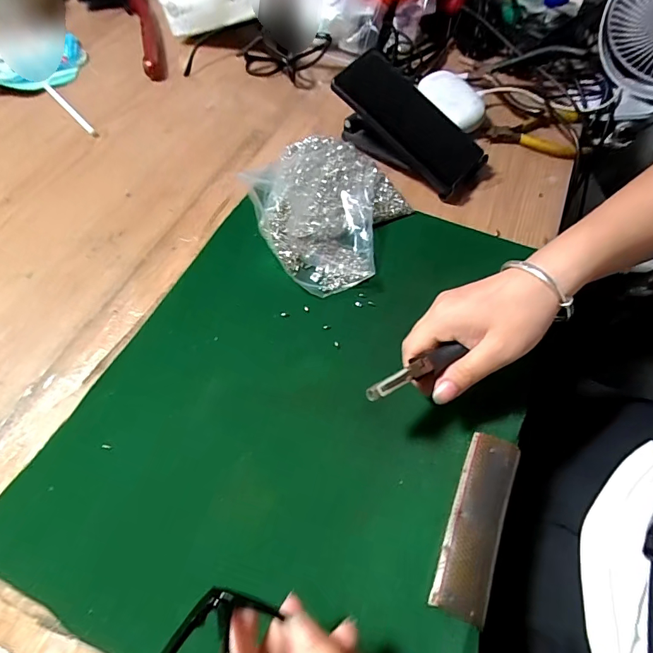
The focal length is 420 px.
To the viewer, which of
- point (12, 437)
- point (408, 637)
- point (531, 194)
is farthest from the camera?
point (531, 194)

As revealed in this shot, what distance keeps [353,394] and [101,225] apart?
0.302 meters

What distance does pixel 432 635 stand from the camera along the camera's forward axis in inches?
9.90

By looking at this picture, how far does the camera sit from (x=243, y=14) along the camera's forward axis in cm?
53.8

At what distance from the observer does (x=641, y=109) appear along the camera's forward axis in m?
0.519

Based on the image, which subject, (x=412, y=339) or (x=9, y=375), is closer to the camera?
(x=412, y=339)

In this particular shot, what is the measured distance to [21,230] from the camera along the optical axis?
1.349ft

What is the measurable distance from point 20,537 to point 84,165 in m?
0.377

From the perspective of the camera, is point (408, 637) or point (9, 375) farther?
point (9, 375)

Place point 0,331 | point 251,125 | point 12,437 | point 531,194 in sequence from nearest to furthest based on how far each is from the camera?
1. point 12,437
2. point 0,331
3. point 531,194
4. point 251,125

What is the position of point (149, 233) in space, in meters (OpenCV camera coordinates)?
(-0.174, -0.092, 0.410)

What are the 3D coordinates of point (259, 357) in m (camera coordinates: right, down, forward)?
(-0.056, 0.025, 0.344)

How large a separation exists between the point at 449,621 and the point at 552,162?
1.526ft

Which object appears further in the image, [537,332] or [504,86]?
[504,86]

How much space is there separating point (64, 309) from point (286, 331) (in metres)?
0.198

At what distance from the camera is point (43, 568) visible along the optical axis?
0.268 metres

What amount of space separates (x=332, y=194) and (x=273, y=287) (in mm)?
113

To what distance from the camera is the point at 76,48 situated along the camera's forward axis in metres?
0.576

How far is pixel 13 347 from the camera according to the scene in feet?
1.143

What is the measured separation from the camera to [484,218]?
432 millimetres

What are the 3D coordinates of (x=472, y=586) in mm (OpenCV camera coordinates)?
(92, 163, 262)

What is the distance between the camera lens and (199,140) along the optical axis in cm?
48.6

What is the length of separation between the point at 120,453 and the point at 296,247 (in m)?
0.226
